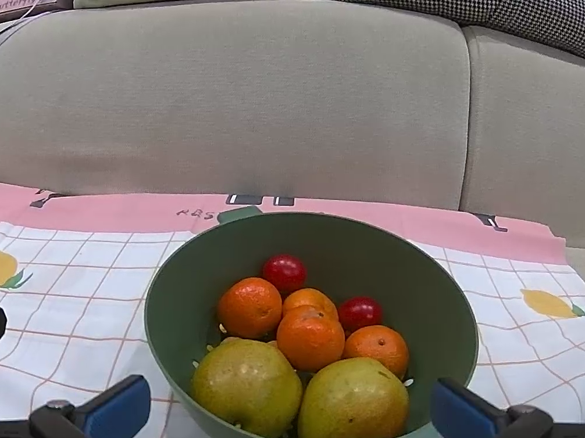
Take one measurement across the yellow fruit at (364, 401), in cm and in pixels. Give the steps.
Actual span ~ 6.2 cm
Edges: (302, 401), (409, 401)
Apparent span = 409 - 302 = 107 px
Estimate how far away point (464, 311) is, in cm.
26.3
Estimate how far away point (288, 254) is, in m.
0.337
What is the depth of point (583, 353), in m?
0.306
